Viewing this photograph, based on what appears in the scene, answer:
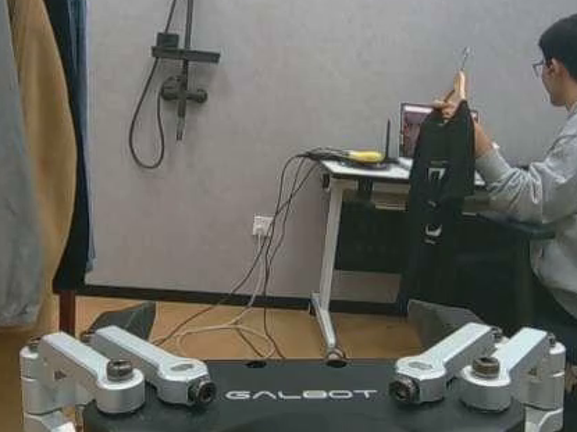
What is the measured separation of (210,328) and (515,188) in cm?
133.4

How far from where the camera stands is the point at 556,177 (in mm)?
1449

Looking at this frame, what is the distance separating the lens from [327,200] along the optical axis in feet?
8.11

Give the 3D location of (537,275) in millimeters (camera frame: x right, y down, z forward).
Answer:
(695, 166, 1587)

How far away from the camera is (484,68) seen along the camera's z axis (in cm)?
242.6

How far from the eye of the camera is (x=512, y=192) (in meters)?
1.50

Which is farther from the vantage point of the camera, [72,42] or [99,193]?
[99,193]

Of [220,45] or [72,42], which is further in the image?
[220,45]

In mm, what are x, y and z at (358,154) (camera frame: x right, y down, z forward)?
(264, -236, 2118)

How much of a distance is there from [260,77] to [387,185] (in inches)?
28.74

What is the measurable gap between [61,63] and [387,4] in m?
1.69

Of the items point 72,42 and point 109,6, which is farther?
point 109,6

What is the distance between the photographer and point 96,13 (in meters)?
2.14

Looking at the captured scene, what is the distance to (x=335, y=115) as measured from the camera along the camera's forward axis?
239.7 cm

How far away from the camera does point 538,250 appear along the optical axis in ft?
5.19

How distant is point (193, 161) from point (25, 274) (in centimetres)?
157.9

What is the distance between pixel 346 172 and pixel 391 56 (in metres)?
0.72

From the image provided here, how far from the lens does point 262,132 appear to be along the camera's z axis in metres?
2.38

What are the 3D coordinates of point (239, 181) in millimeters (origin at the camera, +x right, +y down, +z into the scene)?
(-216, -154, 2414)

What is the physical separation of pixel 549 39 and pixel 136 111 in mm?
1562

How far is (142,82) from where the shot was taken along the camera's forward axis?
7.418 ft
